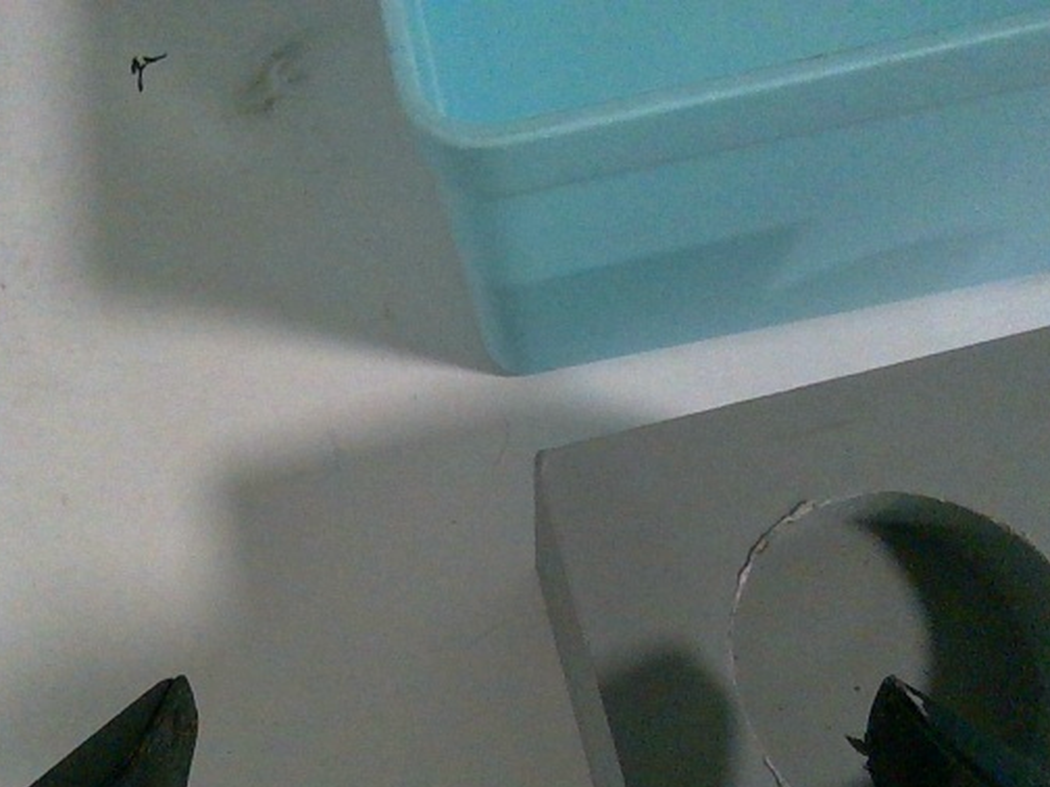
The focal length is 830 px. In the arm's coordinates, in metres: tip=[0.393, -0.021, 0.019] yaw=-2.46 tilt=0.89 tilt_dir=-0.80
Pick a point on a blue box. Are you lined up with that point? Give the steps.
Blue box: at (669, 171)
Where the gripper would land if lowered straight down: (516, 757)
Offset right in the image ≈ 0.029 m
Offset up in the image ≈ 0.088 m
Image right, in the arm's axes = (cos(yaw), sin(yaw)) = (cos(-2.46), sin(-2.46)) = (-0.777, -0.630)
Image up, in the arm's axes = (-sin(yaw), cos(yaw)) = (0.630, -0.777)
Move = offset right × image right + offset up × image up = 0.029 × (-0.777, -0.630) + 0.088 × (0.630, -0.777) = (0.033, -0.087) m
New position = tip + move = (0.393, -0.021) + (0.033, -0.087) = (0.426, -0.108) m
Length of the move = √(0.033² + (-0.087)²) = 0.093 m
Lined up (within 0.02 m)? 0.093 ≥ 0.02, so no
